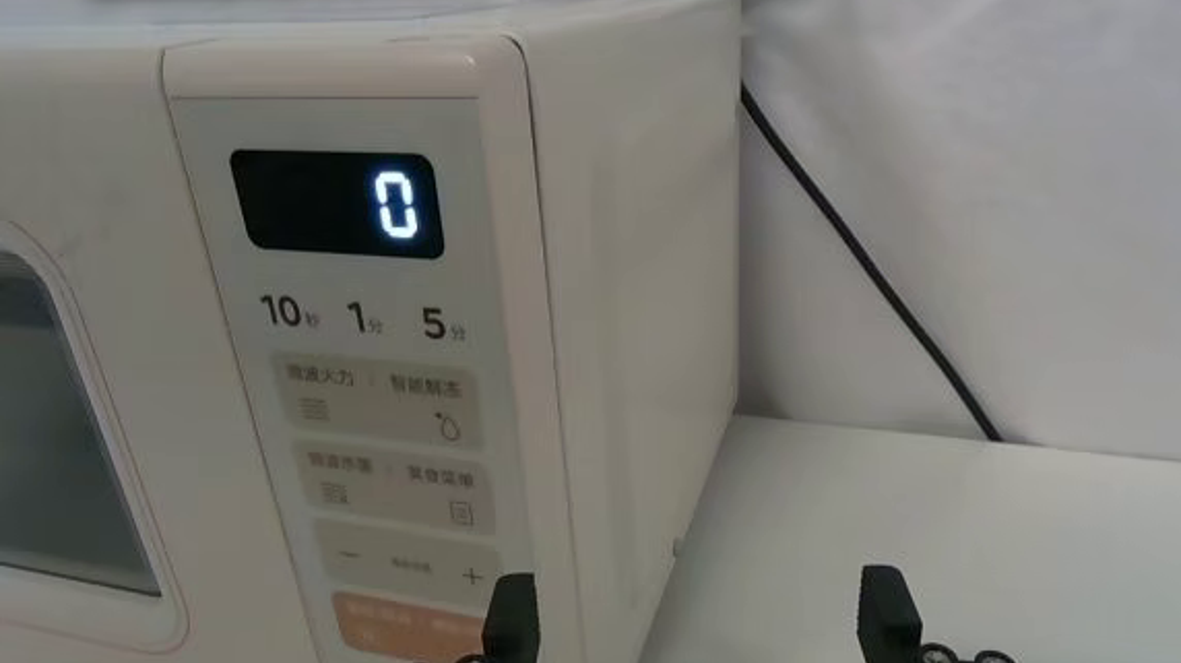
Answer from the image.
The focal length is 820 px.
I need the width of the display. -> 2.4 centimetres wide.
Which of the button located at (442, 569) and the display is at the greater distance from the camera? -> My answer is the button.
how far away is the button located at (442, 569) from the display located at (304, 201) -> The distance is about 10.6 centimetres.
